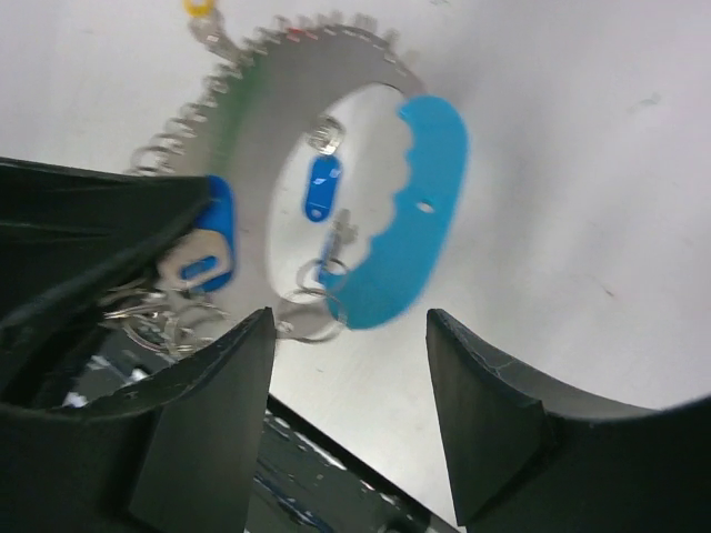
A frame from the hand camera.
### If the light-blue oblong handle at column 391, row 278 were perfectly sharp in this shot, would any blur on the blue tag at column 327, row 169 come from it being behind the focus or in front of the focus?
behind the focus

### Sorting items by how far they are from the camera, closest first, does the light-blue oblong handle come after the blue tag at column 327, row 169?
no

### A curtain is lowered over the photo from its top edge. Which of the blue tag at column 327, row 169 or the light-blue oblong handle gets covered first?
the blue tag

